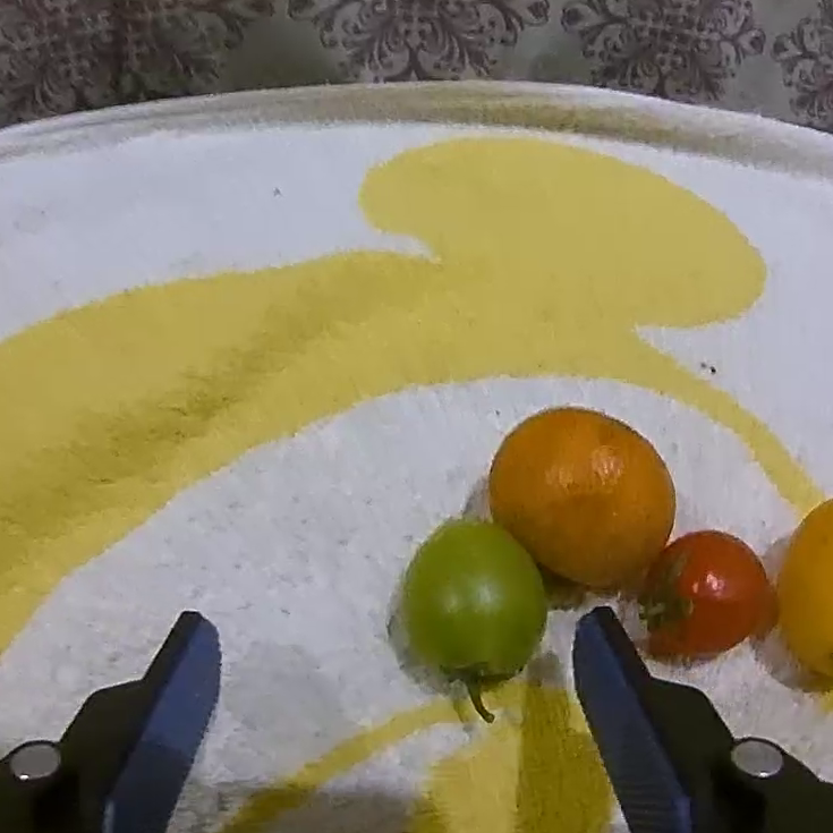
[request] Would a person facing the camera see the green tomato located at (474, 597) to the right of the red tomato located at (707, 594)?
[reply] yes
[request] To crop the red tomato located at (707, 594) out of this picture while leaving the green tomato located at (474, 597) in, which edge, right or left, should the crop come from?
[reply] right
